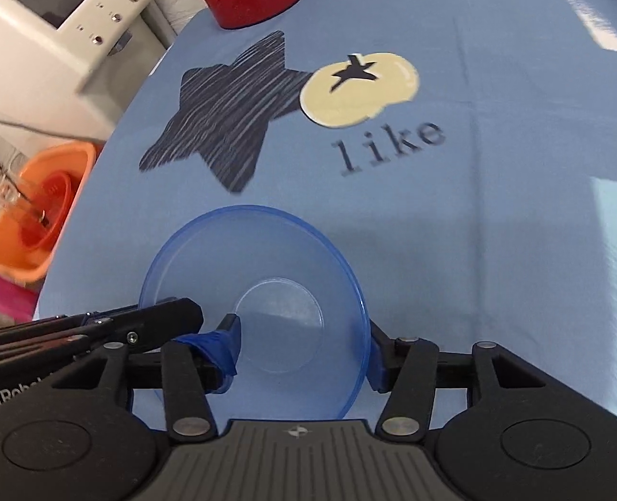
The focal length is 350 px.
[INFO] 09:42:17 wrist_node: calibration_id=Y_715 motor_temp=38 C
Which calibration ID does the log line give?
Y_715

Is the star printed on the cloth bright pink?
No, the star is dark grey.

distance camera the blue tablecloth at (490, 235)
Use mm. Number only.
205

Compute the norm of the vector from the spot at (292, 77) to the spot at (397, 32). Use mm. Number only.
121

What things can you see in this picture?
Black gripper, blue bowl, printed blue cloth, orange container, part of something red

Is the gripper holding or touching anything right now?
It seems to have its fingers at the rim of a translucent blue bowl.

